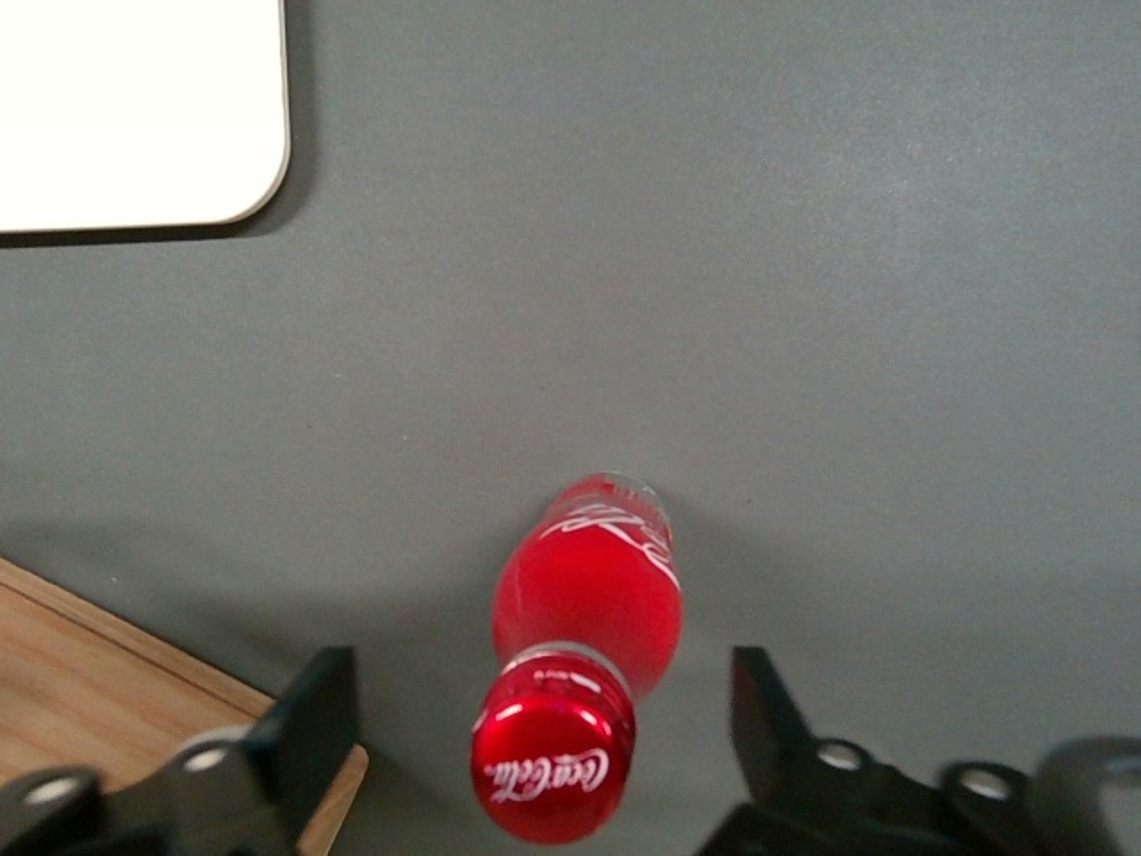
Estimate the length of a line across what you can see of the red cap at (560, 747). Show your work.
Real size ≈ 2.9 cm
Endpoints: (473, 730), (630, 762)
Apparent size = sqrt((630 - 473)^2 + (762 - 730)^2) = 160 px
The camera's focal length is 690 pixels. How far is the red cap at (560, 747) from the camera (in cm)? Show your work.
Distance = focal length * real size / apparent size = 690 * 2.9 / 160 = 12.5 cm
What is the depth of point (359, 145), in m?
0.290
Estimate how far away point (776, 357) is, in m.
0.287
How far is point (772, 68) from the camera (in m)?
0.278
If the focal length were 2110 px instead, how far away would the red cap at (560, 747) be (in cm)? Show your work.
Distance = focal length * real size / apparent size = 2110 * 2.9 / 160 = 38.2 cm
